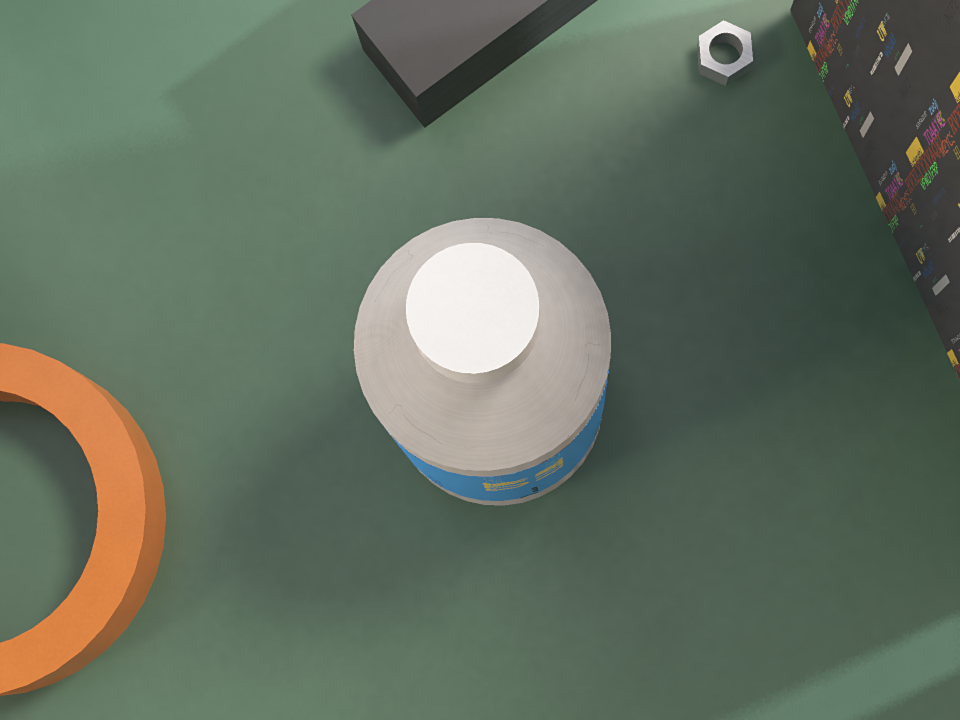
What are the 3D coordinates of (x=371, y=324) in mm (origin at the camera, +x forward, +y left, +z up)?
(393, 27, 9)

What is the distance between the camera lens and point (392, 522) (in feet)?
1.585

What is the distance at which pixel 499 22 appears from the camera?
48.0 centimetres

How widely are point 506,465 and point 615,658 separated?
0.108m

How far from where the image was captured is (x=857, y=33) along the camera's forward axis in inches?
17.72

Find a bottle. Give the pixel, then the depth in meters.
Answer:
[486, 358], 0.356 meters

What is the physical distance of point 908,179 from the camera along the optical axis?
0.455 m

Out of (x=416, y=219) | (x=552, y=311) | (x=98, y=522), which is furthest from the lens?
(x=416, y=219)

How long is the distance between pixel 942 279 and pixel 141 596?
25.3 centimetres

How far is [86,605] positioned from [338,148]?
16.0cm

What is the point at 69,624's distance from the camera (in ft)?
1.505

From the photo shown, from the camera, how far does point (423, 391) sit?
38.0 centimetres

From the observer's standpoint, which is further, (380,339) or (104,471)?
(104,471)

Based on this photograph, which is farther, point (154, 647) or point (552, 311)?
point (154, 647)

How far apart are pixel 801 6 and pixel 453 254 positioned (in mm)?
188

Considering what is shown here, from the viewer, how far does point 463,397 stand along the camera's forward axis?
1.231 ft

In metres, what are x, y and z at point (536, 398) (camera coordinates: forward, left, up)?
(0.380, -0.013, -0.009)

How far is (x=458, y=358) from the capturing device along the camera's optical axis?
356 millimetres
